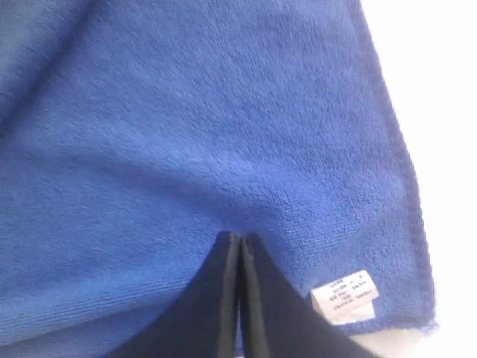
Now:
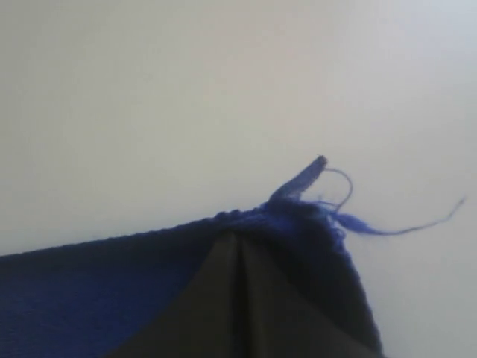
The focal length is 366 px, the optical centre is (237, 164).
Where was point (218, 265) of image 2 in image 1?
on the gripper
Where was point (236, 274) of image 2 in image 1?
on the gripper
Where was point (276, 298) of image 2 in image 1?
on the gripper
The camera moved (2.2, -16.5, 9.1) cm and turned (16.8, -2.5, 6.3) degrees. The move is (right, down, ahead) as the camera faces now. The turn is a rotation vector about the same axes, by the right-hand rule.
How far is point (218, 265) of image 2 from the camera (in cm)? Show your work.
In image 1: it moves with the camera, so can't triangulate
Depth by eye ≈ 9.3 cm
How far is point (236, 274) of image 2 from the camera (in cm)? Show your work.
In image 1: it moves with the camera, so can't triangulate
Depth by eye ≈ 9.4 cm
